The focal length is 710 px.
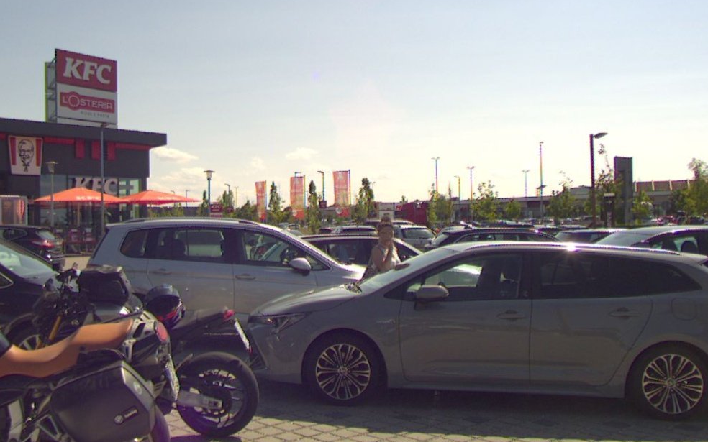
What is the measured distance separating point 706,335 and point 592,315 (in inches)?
35.0

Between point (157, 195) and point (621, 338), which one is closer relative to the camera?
point (621, 338)

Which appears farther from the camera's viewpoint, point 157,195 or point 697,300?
point 157,195

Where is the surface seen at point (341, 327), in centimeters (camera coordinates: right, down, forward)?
(-14, 93, 659)

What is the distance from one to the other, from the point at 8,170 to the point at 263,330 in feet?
109

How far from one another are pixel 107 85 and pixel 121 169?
39.8 meters

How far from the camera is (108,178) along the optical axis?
39.3 m

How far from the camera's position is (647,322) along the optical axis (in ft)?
21.3

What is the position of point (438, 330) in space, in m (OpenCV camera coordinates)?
(0.69, 0.90, 6.35)

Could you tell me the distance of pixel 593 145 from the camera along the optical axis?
40.9 m

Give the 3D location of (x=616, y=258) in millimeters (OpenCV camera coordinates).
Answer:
(2181, 309, 6638)

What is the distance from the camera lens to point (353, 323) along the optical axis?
6.29m

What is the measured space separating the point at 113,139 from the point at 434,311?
3537 cm

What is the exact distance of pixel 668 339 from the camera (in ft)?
21.4

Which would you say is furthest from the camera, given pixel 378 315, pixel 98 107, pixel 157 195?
pixel 98 107

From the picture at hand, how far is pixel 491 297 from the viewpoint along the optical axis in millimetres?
7752

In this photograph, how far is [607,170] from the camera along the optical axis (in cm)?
4753

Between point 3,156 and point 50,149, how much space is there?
2707mm

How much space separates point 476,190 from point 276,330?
4712 cm

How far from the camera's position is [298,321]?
6379 mm

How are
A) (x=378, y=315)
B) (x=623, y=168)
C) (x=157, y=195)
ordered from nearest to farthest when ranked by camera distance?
(x=378, y=315)
(x=157, y=195)
(x=623, y=168)

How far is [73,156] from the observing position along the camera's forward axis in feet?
124
